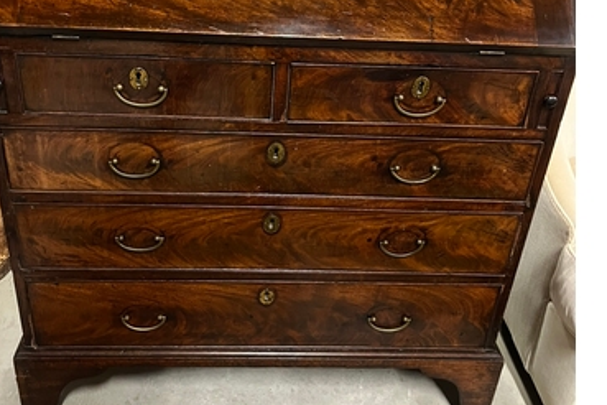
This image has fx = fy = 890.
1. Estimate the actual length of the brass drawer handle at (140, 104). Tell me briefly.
Best guess, 0.3 feet.
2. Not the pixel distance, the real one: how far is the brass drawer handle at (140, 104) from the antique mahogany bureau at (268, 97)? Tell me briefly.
roughly 0.7 feet
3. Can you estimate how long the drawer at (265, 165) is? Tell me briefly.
3.0 feet.
